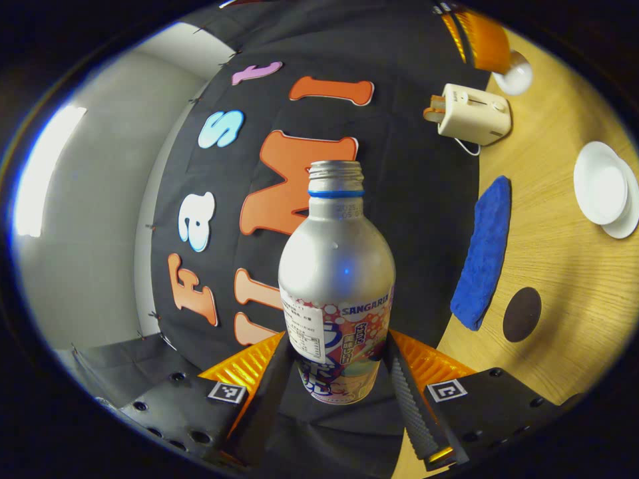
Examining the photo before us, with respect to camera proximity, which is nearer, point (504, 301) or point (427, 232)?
point (504, 301)

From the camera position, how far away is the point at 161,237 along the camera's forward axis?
32.76 inches

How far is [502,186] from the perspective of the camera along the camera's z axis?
0.974 ft

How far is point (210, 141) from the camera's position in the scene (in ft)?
2.437

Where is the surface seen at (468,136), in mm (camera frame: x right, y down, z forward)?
(347, -283, 355)

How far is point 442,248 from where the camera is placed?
0.469 meters

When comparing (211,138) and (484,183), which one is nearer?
(484,183)

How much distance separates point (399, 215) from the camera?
1.666 ft

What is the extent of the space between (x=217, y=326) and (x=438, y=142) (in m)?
1.009

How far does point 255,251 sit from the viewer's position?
2.007 feet

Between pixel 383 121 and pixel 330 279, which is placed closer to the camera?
pixel 330 279

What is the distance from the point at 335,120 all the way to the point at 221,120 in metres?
0.556

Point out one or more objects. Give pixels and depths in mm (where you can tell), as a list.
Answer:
- blue cloth (482,253): 352 mm
- dark round coaster (521,315)
- water bottle (336,279)
- toaster (473,113): 269 mm

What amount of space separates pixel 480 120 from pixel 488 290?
1.299 feet

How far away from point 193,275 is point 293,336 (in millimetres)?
786

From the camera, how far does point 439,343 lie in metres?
0.434

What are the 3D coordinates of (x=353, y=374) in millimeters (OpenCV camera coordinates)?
(19, 94, 105)

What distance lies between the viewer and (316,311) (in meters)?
0.091
